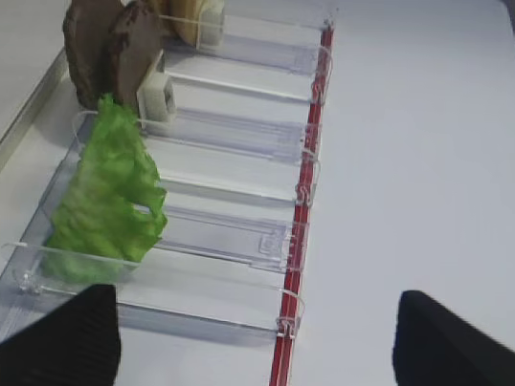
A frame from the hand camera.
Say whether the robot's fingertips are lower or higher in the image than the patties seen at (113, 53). Lower
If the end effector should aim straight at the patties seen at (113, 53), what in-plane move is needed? Left by 0.098m, up by 0.053m
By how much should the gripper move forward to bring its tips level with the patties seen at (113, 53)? Approx. 0.225m
